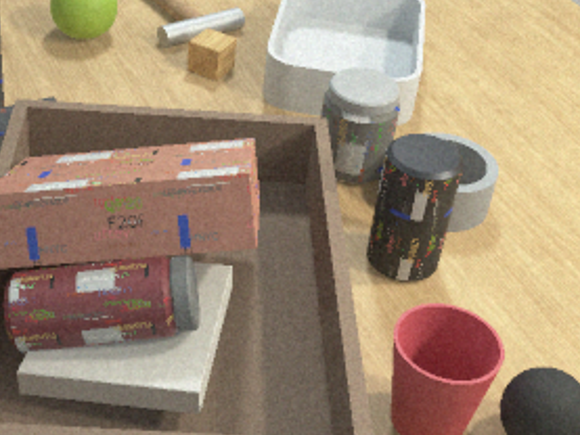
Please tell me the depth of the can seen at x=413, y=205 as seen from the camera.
The depth is 89.4 centimeters.
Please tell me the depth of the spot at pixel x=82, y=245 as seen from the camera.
The depth is 79.0 centimeters.
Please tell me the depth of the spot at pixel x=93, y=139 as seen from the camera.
The depth is 99.5 centimeters.
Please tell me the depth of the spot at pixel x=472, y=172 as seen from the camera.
The depth is 105.6 centimeters.
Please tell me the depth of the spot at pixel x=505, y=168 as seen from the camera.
The depth is 110.9 centimeters.
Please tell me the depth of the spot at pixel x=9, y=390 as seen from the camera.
The depth is 79.7 centimeters.
